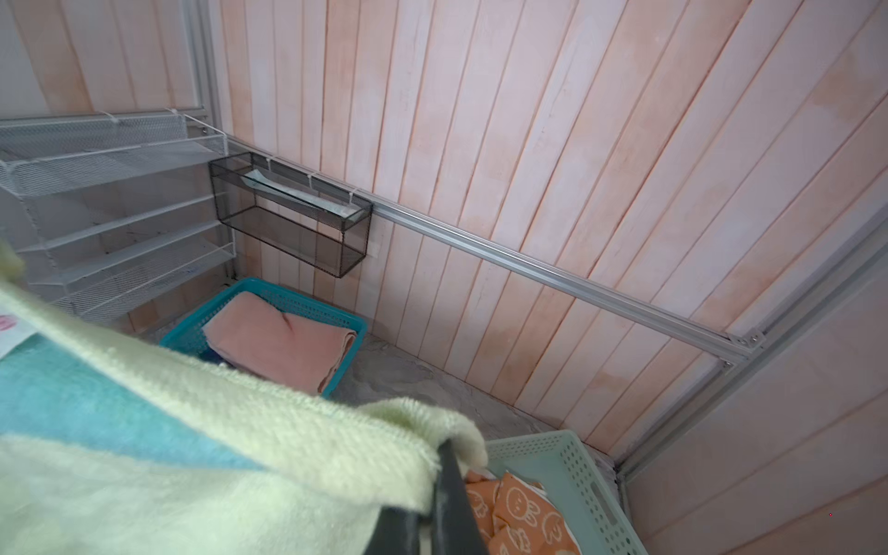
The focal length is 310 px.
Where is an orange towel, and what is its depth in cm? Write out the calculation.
Position in the image: (282, 345)
Edge pixels: (211, 318), (338, 365)
Span in pixels = sqrt((338 - 211)**2 + (365 - 318)**2) = 135 px
Real span ~ 30.1 cm
Distance = focal length * real span / span in pixels = 310 * 30.1 / 135 = 69.1 cm
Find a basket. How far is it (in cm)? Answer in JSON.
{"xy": [186, 340], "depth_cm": 65.0}
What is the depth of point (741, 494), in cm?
49.8
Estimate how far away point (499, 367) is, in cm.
78.8
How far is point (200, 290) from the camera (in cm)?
88.9
